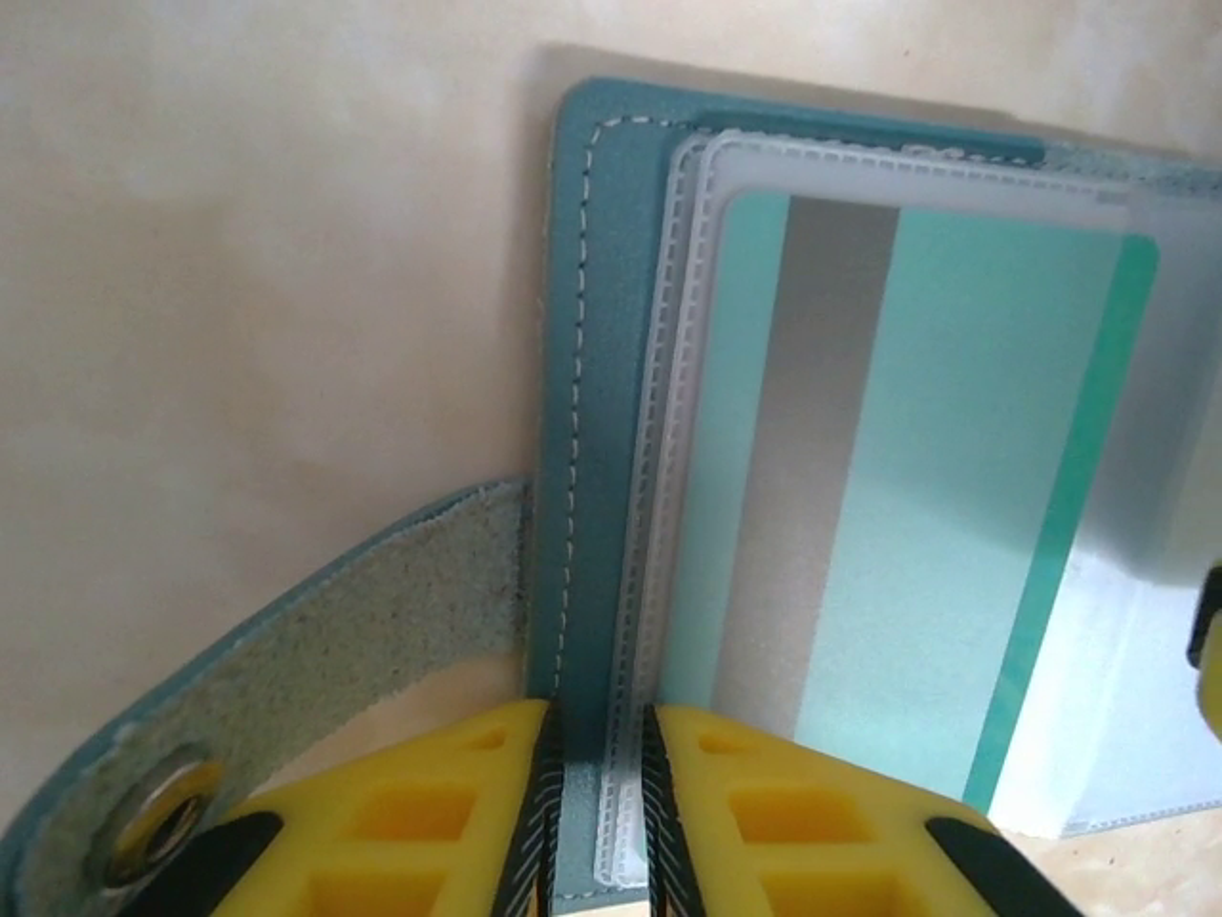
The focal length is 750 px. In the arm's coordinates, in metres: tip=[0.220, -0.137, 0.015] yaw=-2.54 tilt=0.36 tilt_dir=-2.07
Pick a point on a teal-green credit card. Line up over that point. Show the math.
Teal-green credit card: pixel (955, 480)
Spot straight below the gripper: (604, 739)
Offset right in the image ≈ 0.044 m
Offset up in the image ≈ 0.032 m
Image right, in the arm's axes = (cos(yaw), sin(yaw)) = (cos(-2.54), sin(-2.54)) = (-0.824, -0.566)
Image up, in the arm's axes = (-sin(yaw), cos(yaw)) = (0.566, -0.824)
Move = offset right × image right + offset up × image up = 0.044 × (-0.824, -0.566) + 0.032 × (0.566, -0.824) = (-0.018, -0.051) m
Target = tip + move = (0.220, -0.137) + (-0.018, -0.051) = (0.202, -0.188) m
Distance to move = √((-0.018)² + (-0.051)²) = 0.054 m
Lined up before moving (within 0.02 m)? 0.054 ≥ 0.02, so no
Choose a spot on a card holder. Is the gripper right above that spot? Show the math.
Card holder: pixel (611, 287)
Spot straight below the gripper: (604, 739)
Offset right in the image ≈ 0.000 m
Offset up in the image ≈ 0.055 m
Image right, in the arm's axes = (cos(yaw), sin(yaw)) = (cos(-2.54), sin(-2.54)) = (-0.824, -0.566)
Image up, in the arm's axes = (-sin(yaw), cos(yaw)) = (0.566, -0.824)
Move = offset right × image right + offset up × image up = 0.000 × (-0.824, -0.566) + 0.055 × (0.566, -0.824) = (0.031, -0.045) m
Target = tip + move = (0.220, -0.137) + (0.031, -0.045) = (0.251, -0.182) m
Distance to move = √(0.031² + (-0.045)²) = 0.055 m
Lined up (within 0.02 m)? 0.055 ≥ 0.02, so no
